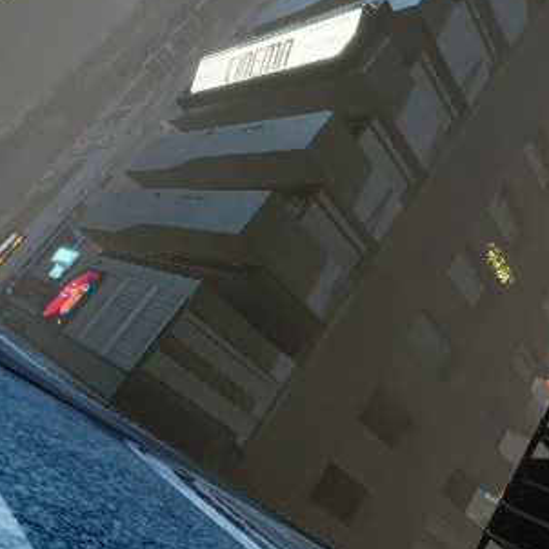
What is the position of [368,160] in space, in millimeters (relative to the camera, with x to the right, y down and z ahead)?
(2828, -3266, 17066)

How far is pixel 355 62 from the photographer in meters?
17.4

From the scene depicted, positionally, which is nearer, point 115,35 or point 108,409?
point 108,409

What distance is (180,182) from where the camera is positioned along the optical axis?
22480 mm

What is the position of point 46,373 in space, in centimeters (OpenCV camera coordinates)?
(-406, 186, 1129)

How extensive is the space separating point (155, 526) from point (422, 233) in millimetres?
16340

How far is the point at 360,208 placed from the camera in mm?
17106

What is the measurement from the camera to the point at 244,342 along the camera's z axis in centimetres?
1539

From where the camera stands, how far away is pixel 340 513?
18.8 metres

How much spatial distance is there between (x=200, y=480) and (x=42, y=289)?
52.9 ft

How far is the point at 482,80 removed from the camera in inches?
768

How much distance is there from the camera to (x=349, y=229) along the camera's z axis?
1762cm

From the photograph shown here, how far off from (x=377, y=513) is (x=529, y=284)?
11.1 meters

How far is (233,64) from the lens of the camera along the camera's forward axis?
23.5 metres

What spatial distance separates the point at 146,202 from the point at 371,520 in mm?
13328

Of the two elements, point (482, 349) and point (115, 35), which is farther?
point (115, 35)

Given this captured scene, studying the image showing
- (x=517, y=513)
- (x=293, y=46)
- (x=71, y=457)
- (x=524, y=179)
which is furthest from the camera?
(x=524, y=179)

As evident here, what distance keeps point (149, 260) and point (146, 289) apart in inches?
210

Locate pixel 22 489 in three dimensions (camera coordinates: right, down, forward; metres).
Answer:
(-1.08, 0.96, 2.68)

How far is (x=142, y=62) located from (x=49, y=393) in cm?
3889

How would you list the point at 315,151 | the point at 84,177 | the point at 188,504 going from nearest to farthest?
the point at 188,504
the point at 315,151
the point at 84,177

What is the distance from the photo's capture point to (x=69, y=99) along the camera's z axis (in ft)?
192

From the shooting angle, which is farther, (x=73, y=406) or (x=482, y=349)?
(x=482, y=349)
